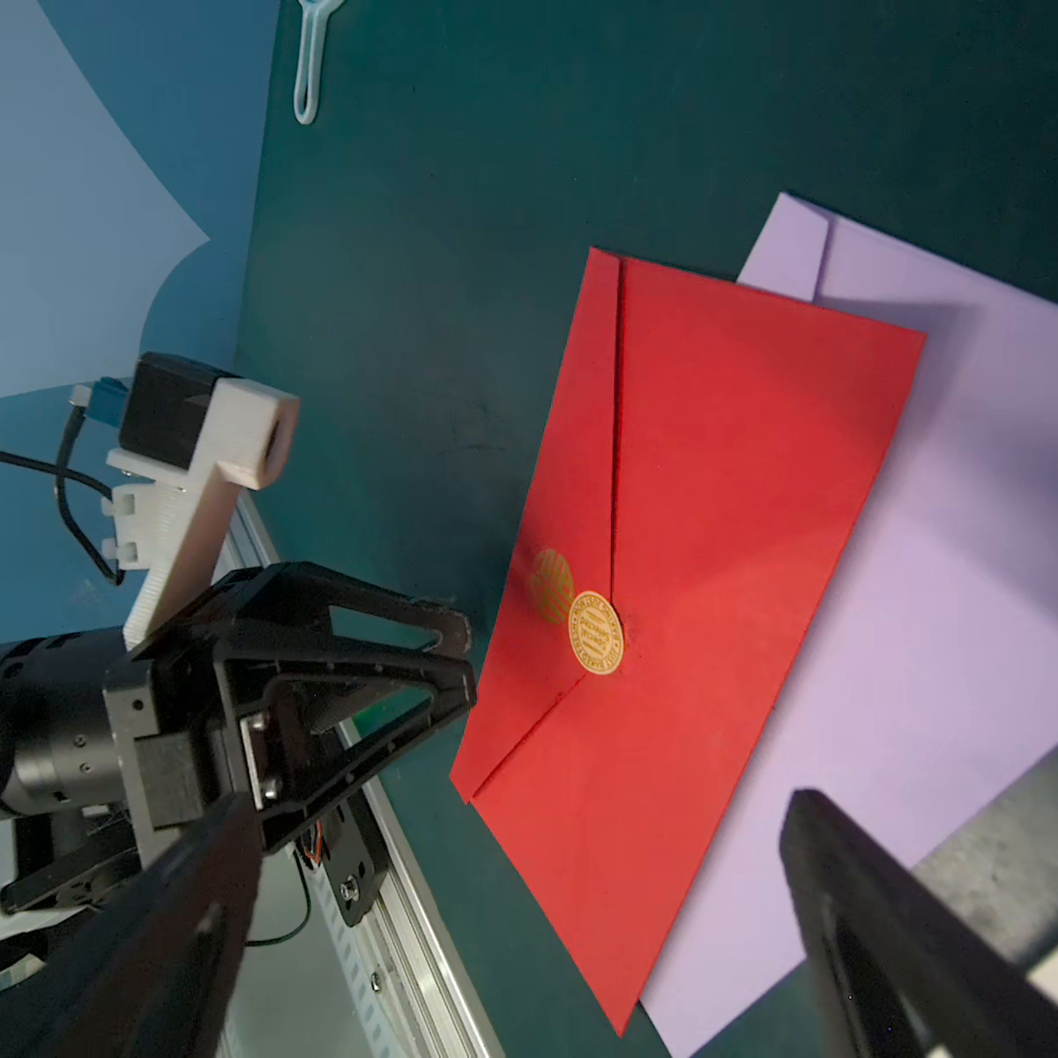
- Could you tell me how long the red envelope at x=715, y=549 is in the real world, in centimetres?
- I make the red envelope at x=715, y=549 about 22.7 cm.
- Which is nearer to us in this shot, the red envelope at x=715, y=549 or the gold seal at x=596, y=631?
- Looks like the red envelope.
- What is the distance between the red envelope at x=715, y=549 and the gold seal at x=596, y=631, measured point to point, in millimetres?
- Close to 55 mm.
